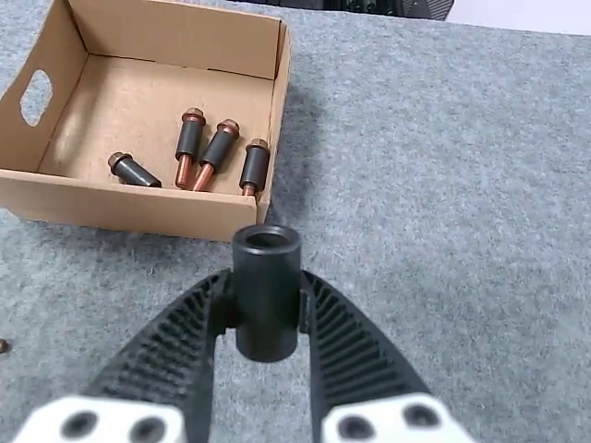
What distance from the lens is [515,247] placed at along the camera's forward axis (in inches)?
13.14

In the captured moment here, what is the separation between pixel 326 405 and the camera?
0.087 m

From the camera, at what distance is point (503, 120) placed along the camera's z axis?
388mm

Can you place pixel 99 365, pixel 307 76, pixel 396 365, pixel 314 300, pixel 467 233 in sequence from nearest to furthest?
pixel 396 365 → pixel 314 300 → pixel 99 365 → pixel 467 233 → pixel 307 76

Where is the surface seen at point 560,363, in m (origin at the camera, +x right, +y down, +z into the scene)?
(0.192, 0.104, 0.297)

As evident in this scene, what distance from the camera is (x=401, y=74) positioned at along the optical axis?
1.339ft

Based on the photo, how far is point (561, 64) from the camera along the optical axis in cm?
42.0

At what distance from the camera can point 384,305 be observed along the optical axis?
0.310m

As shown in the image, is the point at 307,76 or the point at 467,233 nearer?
the point at 467,233

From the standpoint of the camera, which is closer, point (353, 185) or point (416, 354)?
point (416, 354)

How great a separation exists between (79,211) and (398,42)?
33.6 centimetres

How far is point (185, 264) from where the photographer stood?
1.031 ft

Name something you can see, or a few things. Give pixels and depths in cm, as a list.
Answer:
- sleeve (266, 292): 12.4 cm

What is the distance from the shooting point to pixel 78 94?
14.99 inches

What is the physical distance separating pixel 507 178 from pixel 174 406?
0.354m

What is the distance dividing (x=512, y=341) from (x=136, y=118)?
0.351 metres

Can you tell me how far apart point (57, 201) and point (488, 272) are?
1.048 feet

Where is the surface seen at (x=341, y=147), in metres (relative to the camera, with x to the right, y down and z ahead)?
(0.046, -0.061, 0.370)
